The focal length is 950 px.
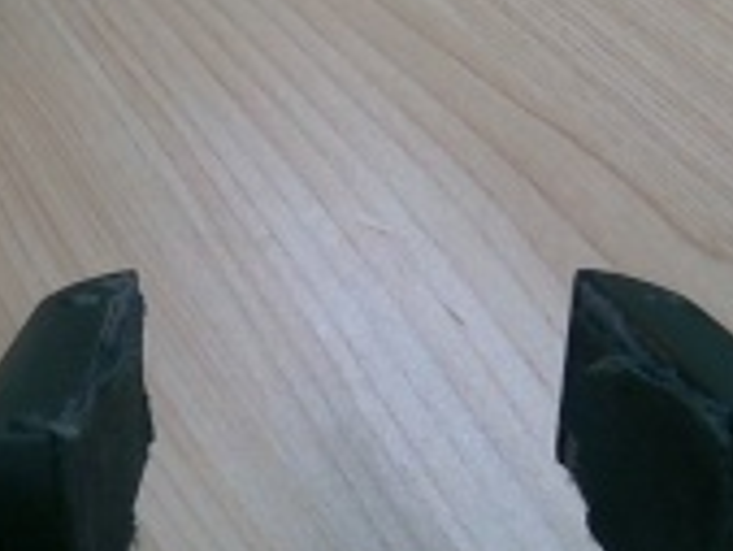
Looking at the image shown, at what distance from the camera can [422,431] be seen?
0.166 metres

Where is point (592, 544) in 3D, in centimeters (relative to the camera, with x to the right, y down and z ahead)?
(3.6, 4.3, 15.5)

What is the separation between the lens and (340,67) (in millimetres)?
215

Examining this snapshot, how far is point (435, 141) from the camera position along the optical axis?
0.202 meters

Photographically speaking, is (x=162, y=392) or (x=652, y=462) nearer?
(x=652, y=462)

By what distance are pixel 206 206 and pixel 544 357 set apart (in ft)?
0.246

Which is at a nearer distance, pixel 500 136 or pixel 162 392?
pixel 162 392

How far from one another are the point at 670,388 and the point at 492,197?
11.6 cm

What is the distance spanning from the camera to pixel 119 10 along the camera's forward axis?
0.229m

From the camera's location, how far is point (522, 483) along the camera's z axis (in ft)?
0.527

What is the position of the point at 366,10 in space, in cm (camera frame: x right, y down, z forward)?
(-0.1, -6.2, 22.4)

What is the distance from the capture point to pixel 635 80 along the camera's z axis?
20.8 cm

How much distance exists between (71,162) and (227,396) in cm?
7.0

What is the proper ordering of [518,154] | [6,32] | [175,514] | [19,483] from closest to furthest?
[19,483], [175,514], [518,154], [6,32]

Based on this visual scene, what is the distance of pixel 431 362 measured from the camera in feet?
0.570

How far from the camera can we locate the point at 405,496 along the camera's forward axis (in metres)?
0.160

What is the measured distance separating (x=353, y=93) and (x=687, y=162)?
0.071 metres

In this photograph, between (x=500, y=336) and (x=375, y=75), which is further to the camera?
(x=375, y=75)

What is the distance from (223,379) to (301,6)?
0.100m

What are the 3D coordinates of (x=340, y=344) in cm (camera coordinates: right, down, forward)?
(-0.5, 1.3, 17.6)

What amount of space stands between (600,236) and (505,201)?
0.020 m

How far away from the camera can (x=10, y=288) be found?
18.7 cm

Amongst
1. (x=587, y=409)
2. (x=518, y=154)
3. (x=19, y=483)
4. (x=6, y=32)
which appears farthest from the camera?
(x=6, y=32)
